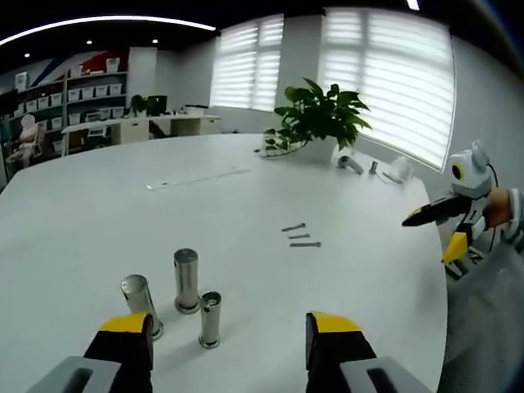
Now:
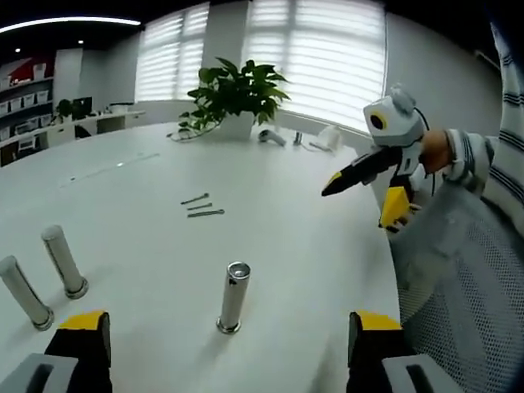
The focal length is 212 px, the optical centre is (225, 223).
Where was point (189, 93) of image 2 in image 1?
[276, 109]
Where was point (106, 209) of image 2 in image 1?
[209, 224]
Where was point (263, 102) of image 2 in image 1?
[345, 128]
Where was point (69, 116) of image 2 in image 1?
[143, 112]
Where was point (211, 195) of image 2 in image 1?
[307, 225]
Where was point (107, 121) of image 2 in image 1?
[181, 121]
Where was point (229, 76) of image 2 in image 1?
[315, 98]
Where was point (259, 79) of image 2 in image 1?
[343, 105]
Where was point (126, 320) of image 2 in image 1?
[241, 339]
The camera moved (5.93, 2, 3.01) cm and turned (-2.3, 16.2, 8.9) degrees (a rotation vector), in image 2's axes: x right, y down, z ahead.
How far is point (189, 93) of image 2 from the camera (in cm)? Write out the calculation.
In image 1: (276, 109)
Lens distortion: too large to triangulate
Depth by eye ≈ 74.1 cm
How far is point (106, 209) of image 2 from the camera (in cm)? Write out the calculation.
In image 1: (209, 224)
Lens distortion: too large to triangulate
Depth by eye ≈ 27.5 cm
